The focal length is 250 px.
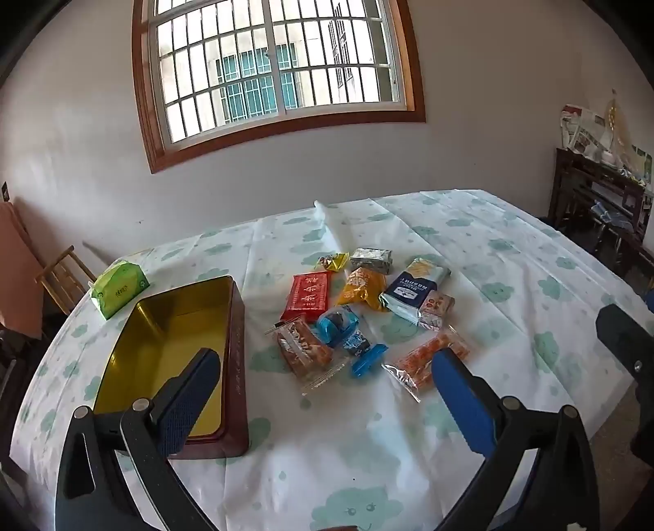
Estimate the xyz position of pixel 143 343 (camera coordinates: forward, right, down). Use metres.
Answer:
(0.298, -0.277, 0.100)

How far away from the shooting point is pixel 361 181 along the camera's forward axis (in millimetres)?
1293

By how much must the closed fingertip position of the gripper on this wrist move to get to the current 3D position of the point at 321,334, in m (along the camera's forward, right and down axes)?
(0.146, -0.004, 0.029)

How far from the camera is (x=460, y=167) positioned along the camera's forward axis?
4.292ft

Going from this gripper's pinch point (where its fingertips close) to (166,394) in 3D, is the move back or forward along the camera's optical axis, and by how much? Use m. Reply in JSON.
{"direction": "back", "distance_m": 0.063}

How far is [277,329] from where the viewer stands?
0.30 metres

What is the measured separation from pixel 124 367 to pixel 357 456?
0.30m

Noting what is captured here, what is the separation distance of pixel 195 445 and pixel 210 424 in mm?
57

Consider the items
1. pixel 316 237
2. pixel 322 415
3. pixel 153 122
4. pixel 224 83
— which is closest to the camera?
pixel 322 415

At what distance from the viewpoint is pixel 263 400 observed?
0.23 meters

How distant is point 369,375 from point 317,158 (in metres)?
1.20

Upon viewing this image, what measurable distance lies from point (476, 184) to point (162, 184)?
1935 mm

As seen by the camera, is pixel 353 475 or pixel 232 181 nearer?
pixel 353 475

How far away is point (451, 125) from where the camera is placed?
116.0cm

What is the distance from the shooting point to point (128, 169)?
1.00 m

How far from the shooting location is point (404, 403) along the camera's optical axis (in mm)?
203

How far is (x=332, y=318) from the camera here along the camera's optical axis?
11.12 inches

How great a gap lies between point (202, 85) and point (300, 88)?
60.0cm

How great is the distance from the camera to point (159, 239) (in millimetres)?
1260

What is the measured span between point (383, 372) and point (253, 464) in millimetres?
155

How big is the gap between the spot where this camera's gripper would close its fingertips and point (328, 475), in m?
0.13

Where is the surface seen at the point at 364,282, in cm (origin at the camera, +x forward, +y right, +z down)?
(31.6, 4.9, 0.7)

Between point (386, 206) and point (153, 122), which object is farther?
point (153, 122)

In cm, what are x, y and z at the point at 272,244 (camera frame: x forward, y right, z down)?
(51.8, -11.3, -6.9)

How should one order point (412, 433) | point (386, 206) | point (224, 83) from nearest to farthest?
point (412, 433) < point (386, 206) < point (224, 83)

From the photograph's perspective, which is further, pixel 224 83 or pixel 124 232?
pixel 124 232

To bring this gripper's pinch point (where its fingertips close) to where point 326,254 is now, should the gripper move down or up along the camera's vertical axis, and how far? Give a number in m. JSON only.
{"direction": "up", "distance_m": 0.076}
